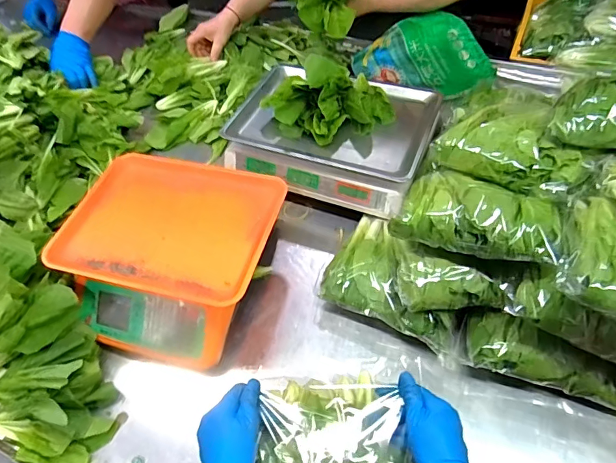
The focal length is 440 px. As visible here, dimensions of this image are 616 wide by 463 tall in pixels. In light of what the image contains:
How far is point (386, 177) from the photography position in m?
0.695

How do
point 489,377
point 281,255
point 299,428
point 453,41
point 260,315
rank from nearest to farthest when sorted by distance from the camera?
point 299,428 → point 489,377 → point 260,315 → point 281,255 → point 453,41

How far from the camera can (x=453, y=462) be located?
1.413 feet

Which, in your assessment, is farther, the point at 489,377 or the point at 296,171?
the point at 296,171

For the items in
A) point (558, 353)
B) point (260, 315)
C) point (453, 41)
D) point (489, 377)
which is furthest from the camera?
point (453, 41)

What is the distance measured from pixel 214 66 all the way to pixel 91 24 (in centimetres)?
28.5

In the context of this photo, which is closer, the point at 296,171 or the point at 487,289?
the point at 487,289

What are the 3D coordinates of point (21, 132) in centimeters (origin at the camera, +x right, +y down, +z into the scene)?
(-50.3, -17.4, 77.4)

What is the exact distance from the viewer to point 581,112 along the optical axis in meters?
0.539

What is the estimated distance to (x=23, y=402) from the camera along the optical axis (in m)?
0.567

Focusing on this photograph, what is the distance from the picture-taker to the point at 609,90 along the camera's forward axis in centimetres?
53.7

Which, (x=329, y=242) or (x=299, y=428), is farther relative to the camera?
(x=329, y=242)

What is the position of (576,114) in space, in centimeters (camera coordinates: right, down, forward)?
(32.9, -14.4, 54.1)

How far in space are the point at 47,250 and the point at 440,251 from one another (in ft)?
1.784

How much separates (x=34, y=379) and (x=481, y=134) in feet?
2.221

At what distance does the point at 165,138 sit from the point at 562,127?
2.393 feet

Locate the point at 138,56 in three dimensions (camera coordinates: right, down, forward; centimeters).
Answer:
(-44.1, -45.4, 114.5)

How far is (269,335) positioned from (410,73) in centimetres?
71.5

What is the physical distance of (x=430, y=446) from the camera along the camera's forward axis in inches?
17.30

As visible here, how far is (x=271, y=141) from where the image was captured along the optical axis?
2.493 ft

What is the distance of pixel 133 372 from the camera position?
62.9 centimetres

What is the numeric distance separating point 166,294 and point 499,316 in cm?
44.3

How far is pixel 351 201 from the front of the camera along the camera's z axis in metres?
0.745
